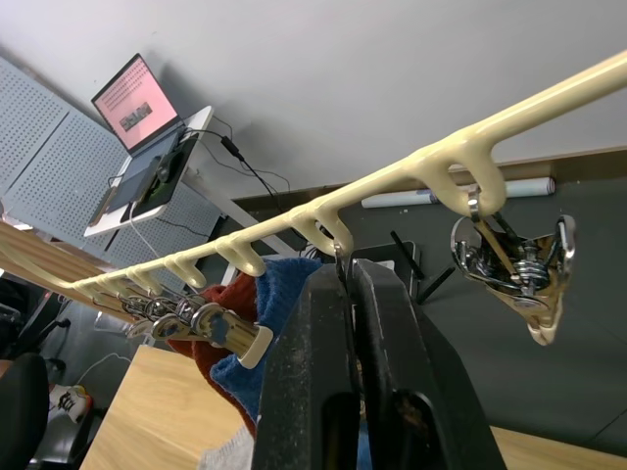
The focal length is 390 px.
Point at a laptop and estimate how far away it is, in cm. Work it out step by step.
Pixel: (133, 105)
Edges: (130, 60), (148, 183)
Span in the image = sqrt((148 - 130)^2 + (183 - 60)^2) = 124 px
True span: about 37.4 cm
Depth = focal length * true span / span in the image = 390 * 37.4 / 124 = 117.6 cm
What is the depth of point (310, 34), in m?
0.897
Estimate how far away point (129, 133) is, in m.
1.335
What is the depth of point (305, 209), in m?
0.103
